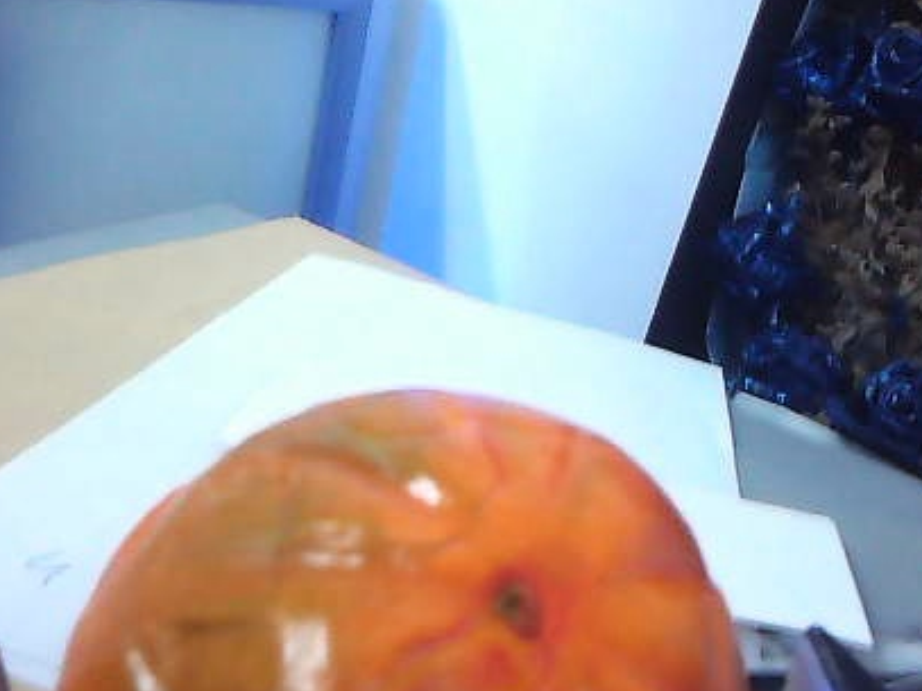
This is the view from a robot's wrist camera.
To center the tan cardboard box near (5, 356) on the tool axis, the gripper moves 4.5 in left and 3.0 in down.
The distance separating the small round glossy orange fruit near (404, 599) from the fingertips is 0.2 in.
